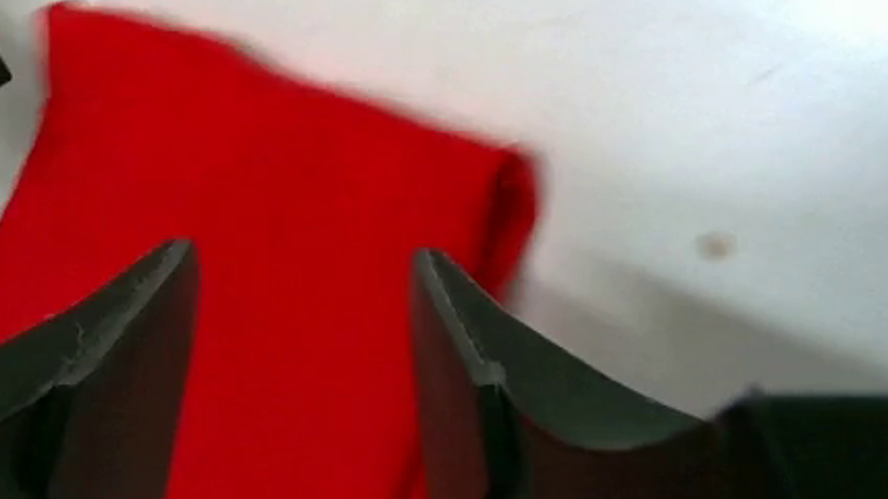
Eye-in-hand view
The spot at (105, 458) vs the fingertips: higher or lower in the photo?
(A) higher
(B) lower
B

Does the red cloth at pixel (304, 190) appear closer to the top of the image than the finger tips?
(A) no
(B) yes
B

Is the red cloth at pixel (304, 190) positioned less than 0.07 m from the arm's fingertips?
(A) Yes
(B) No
B

